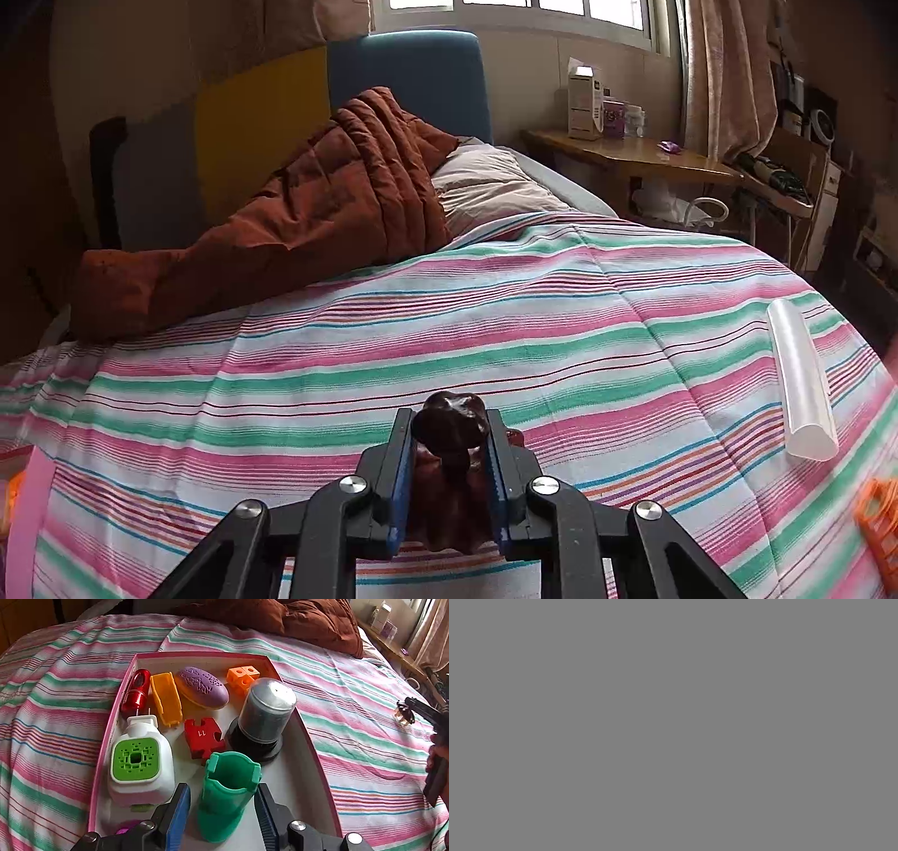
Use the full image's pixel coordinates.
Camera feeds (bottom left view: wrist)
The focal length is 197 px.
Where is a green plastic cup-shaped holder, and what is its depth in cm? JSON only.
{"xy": [228, 793], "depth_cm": 10.7}
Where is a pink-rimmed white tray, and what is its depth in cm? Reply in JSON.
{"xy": [318, 768], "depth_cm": 15.9}
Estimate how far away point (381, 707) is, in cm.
31.9
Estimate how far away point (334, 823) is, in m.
0.129
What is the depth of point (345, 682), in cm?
33.6
